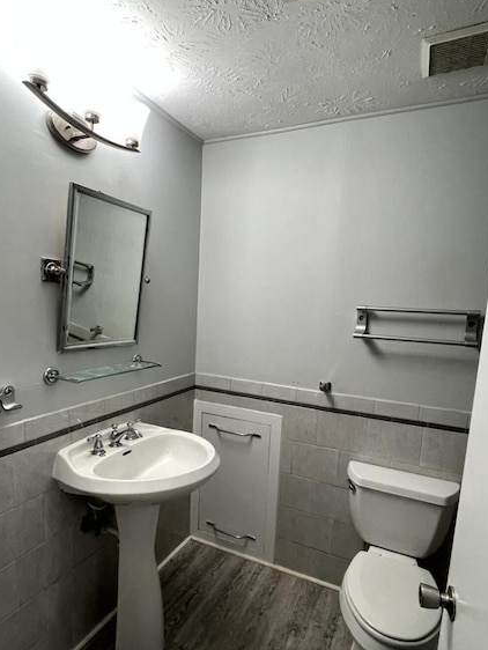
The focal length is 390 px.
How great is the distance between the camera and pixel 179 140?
6.53ft

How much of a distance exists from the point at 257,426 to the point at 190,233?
43.1 inches

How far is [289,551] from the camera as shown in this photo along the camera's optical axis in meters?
2.01

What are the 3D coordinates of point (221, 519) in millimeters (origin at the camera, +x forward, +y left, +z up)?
(2156, 140, -1133)

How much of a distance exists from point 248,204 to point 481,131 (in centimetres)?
101

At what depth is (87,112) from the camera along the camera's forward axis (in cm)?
134

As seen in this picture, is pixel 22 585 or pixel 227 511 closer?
pixel 22 585

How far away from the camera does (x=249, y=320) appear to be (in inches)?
82.8

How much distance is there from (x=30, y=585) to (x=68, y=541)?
0.59 feet

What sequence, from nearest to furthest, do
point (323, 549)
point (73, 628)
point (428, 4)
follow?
point (428, 4)
point (73, 628)
point (323, 549)

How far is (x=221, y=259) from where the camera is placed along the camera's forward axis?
216 centimetres

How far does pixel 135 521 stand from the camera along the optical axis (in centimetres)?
140

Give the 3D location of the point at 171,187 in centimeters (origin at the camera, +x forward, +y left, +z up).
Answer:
(193, 36, 65)

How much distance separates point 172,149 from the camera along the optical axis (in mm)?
1932

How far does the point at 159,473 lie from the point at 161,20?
1602 mm

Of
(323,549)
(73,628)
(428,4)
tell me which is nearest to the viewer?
(428,4)

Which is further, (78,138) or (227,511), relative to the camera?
(227,511)

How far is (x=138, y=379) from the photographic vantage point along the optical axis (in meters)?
1.78

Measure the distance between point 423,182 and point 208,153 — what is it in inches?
42.4

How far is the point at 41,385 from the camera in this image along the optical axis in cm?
129

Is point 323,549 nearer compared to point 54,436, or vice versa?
point 54,436

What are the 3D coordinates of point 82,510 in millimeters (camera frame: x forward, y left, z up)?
(1438, 644, -738)

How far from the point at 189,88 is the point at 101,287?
880mm
